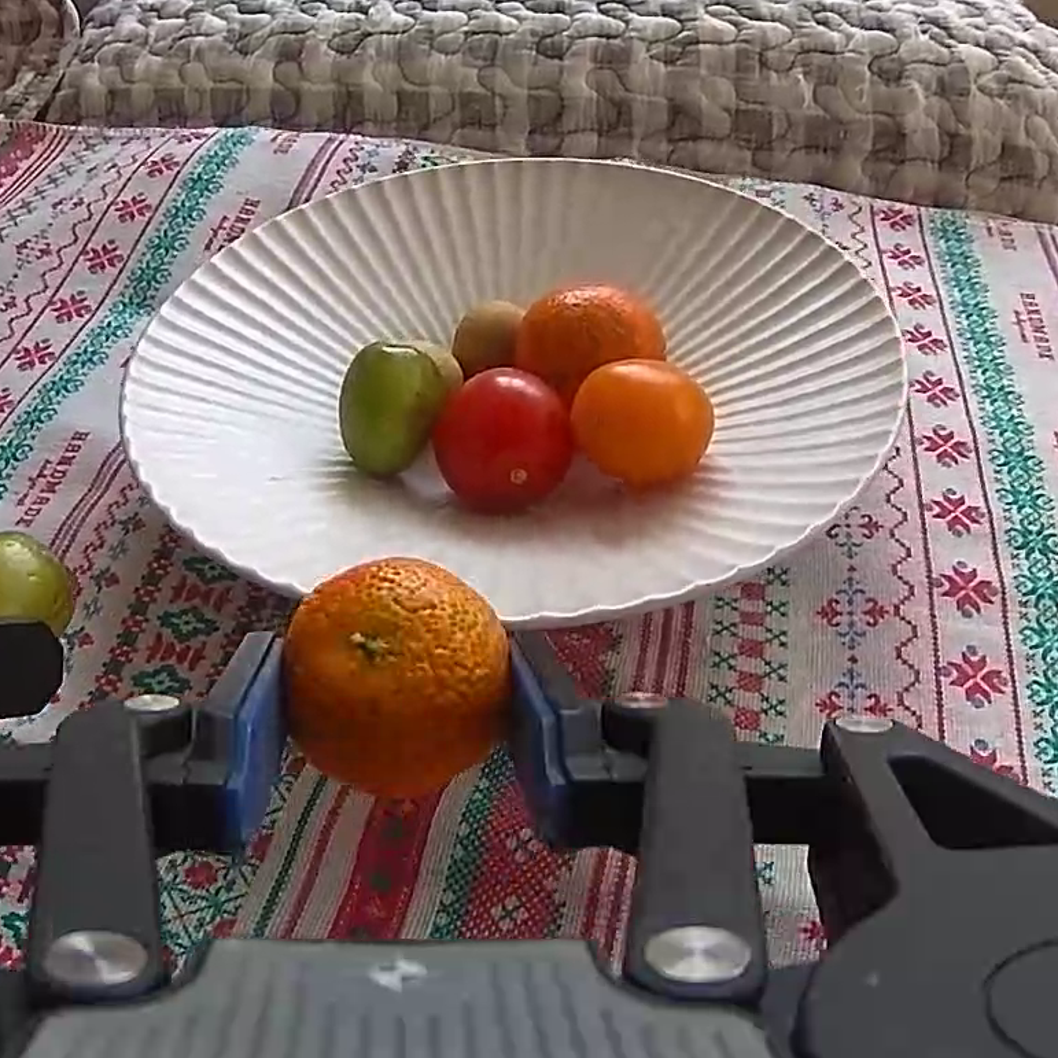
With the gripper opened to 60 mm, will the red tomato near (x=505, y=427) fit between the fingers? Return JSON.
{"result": true}
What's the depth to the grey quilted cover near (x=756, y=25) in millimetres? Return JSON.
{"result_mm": 417}
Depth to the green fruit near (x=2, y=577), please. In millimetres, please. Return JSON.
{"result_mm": 180}
